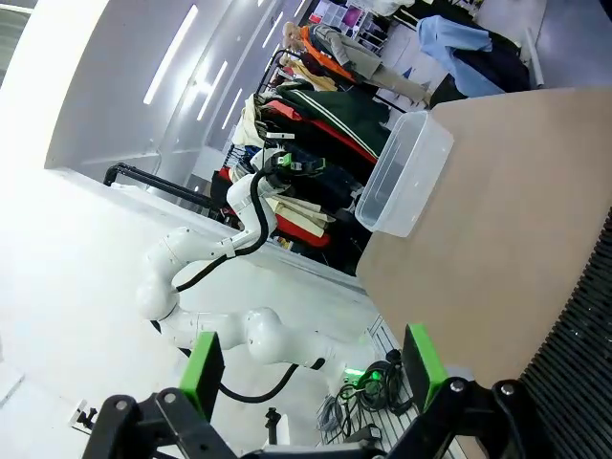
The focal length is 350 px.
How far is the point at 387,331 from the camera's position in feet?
3.322

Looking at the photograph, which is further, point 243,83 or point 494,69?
point 243,83

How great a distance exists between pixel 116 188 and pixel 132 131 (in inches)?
48.97

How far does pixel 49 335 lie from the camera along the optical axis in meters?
2.040

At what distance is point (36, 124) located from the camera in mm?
1649

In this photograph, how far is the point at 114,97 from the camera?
2.286m

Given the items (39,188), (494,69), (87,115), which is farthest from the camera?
(87,115)

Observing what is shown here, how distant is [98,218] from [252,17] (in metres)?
4.951

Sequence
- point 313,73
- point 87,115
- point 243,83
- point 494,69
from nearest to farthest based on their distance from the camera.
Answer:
point 494,69 < point 87,115 < point 313,73 < point 243,83

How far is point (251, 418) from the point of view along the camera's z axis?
152.6cm

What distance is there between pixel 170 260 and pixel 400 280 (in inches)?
23.93

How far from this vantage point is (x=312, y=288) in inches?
81.65

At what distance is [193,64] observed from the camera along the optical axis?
3757 millimetres

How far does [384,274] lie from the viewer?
889 millimetres

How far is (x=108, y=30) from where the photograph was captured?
1687 mm

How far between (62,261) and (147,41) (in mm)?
1853

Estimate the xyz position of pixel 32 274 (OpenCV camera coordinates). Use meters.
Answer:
(-1.967, 0.262, 1.909)

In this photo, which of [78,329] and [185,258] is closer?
[185,258]

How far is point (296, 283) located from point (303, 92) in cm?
112.5

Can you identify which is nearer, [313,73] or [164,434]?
[164,434]

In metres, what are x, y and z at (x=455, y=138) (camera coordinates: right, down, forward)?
(0.376, -0.253, 0.792)

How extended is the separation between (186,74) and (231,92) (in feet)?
9.078

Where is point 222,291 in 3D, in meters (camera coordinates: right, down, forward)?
(-0.505, 0.316, 2.014)
